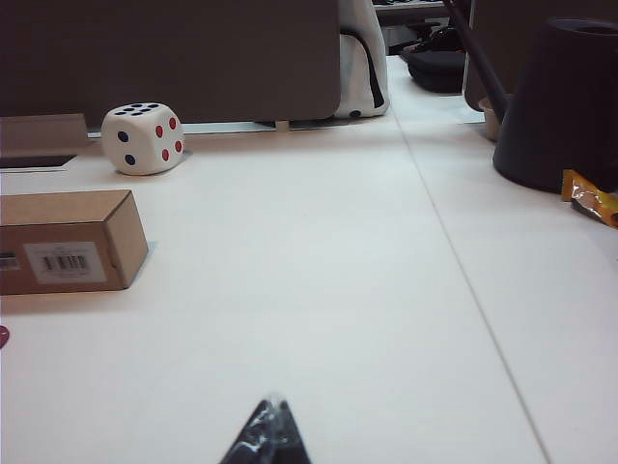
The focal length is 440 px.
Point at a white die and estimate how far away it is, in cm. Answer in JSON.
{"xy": [142, 137], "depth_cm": 57.4}
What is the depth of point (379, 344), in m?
0.309
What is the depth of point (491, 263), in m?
0.386
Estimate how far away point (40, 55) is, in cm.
68.9
